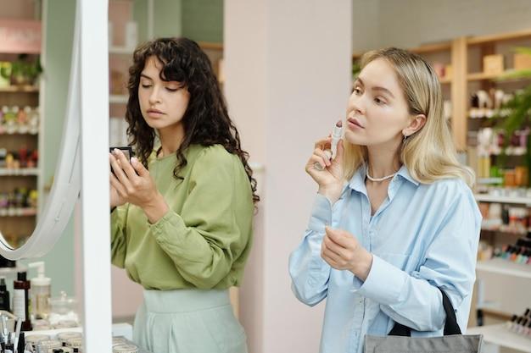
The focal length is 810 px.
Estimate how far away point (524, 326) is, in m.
5.035
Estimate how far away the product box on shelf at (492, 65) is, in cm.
851.6
